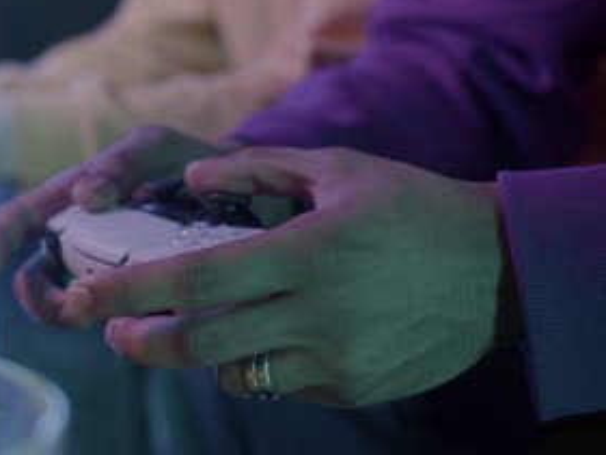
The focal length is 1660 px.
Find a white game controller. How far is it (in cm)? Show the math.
Location: (147, 231)
Opposite edges: (48, 246), (253, 214)
Span in pixels = sqrt((253 - 48)^2 + (246 - 214)^2) = 207 px
Real span: about 7.8 cm
Depth = focal length * real span / span in pixels = 1660 * 7.8 / 207 = 62.6 cm
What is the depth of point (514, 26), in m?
0.815
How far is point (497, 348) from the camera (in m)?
0.643
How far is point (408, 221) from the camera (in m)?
0.609
